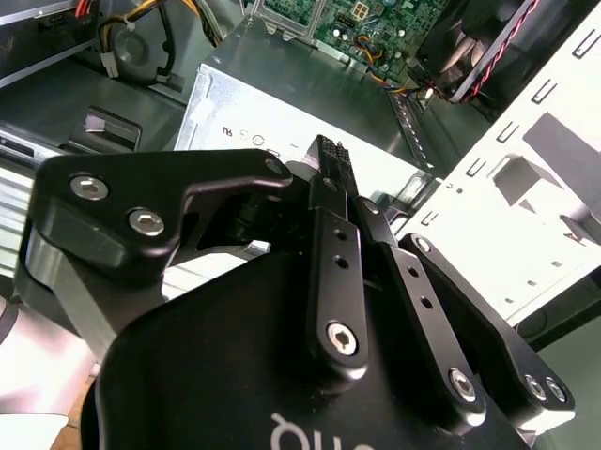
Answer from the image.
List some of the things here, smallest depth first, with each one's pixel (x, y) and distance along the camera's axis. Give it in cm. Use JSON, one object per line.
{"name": "yellow black cable", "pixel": [138, 12], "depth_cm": 24.9}
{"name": "green circuit board", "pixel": [398, 29], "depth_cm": 28.8}
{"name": "yellow black cable", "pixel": [362, 42], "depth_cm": 30.1}

